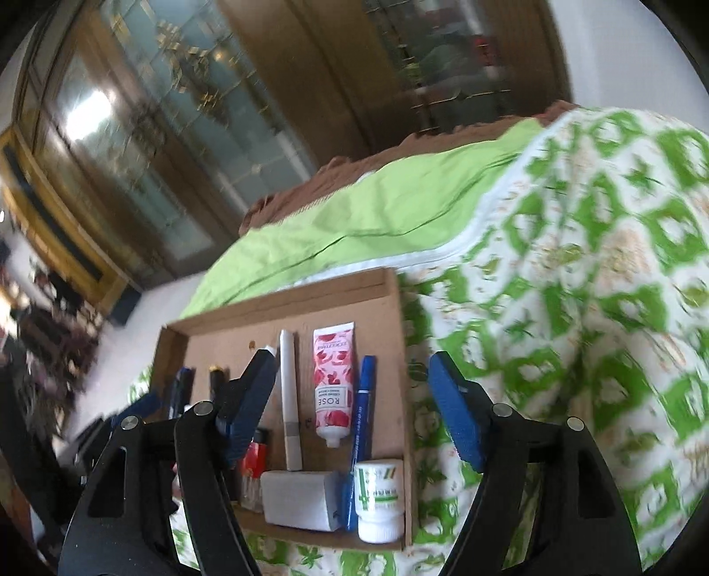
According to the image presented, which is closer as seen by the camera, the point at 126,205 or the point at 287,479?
the point at 287,479

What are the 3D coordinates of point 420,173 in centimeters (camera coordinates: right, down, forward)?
(6.6, -11.3, 24.2)

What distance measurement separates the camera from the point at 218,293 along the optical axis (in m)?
0.32

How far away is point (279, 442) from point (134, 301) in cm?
272.2

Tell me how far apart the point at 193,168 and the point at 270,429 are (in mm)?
1255

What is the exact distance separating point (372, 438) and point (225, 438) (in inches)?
5.38

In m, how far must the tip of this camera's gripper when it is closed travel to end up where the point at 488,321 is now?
0.09

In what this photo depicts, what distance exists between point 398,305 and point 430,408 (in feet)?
0.25

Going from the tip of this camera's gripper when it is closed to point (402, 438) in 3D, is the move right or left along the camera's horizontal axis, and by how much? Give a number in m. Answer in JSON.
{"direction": "right", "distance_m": 0.034}

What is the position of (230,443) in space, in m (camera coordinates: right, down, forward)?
(-0.035, 0.045, 0.065)

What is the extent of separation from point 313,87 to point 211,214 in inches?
33.56

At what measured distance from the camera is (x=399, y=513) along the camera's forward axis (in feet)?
0.40

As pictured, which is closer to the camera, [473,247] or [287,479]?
[287,479]

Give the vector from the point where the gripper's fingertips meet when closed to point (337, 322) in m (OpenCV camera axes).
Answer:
(-0.014, -0.007, 0.110)

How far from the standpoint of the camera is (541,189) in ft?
0.50

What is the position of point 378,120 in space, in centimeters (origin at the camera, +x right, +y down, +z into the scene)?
(8.8, -55.8, 77.5)

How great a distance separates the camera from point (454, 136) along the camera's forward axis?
39.0 cm

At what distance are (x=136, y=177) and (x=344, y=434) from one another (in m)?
1.65

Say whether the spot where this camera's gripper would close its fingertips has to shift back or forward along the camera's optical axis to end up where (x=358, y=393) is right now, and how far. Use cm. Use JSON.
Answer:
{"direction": "forward", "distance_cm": 6.3}

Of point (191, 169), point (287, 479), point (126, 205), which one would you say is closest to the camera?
point (287, 479)

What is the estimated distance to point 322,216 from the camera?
0.949 ft

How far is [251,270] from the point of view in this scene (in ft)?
1.01

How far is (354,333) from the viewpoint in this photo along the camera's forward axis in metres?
0.23

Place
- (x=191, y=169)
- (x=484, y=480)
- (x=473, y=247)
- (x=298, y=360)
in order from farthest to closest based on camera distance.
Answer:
(x=191, y=169), (x=298, y=360), (x=473, y=247), (x=484, y=480)

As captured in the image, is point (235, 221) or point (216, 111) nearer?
point (216, 111)

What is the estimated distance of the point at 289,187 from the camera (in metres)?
1.07

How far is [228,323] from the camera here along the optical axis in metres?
0.28
